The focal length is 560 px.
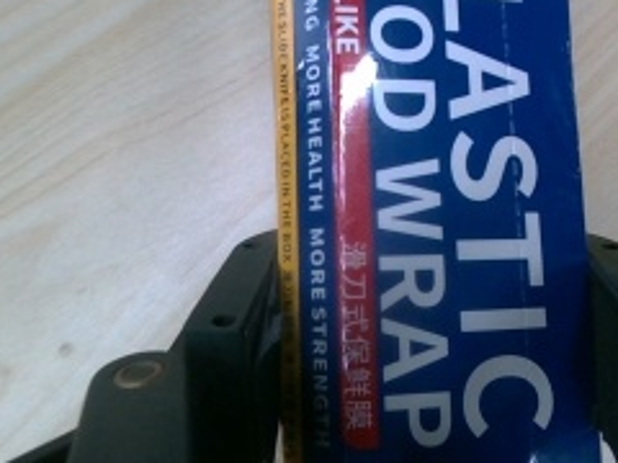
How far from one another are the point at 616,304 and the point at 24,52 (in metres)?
0.149

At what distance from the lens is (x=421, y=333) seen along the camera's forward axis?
81 millimetres

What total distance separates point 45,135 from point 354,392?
111 mm

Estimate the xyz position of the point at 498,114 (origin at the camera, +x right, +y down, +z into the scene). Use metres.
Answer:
(0.030, -0.019, 0.087)

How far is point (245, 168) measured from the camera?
14.9cm

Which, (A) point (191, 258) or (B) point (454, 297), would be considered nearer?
(B) point (454, 297)

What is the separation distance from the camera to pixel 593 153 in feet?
0.489

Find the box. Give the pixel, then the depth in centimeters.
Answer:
(454, 122), 8.6 centimeters

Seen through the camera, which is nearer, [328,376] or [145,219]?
[328,376]

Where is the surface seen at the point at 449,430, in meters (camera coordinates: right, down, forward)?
(0.020, 0.029, 0.079)

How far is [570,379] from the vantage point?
0.081 meters

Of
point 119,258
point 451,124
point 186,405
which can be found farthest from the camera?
point 119,258

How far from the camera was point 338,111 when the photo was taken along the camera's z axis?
0.087 metres

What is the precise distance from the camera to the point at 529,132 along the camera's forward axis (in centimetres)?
8.7

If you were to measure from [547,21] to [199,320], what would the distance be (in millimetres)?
74

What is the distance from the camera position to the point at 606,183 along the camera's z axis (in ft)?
0.487

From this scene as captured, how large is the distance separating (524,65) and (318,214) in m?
0.042

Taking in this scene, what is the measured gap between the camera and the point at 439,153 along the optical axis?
8.5 centimetres
